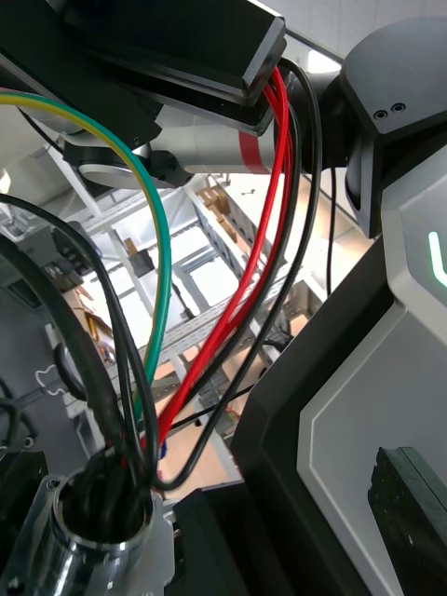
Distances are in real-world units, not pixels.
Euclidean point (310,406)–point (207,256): 396.6 cm
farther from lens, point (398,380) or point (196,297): point (196,297)
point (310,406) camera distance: 19.0 cm
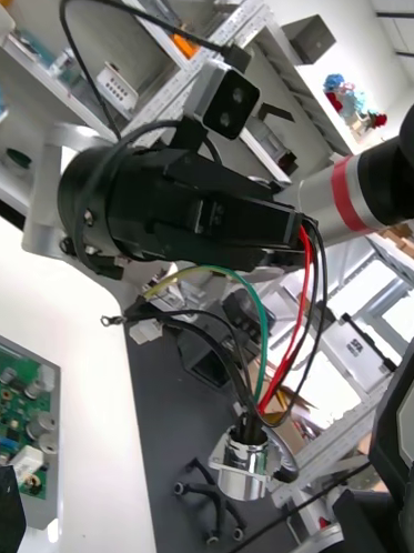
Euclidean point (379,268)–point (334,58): 189.9 cm
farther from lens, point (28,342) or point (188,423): point (188,423)
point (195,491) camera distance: 195.6 cm
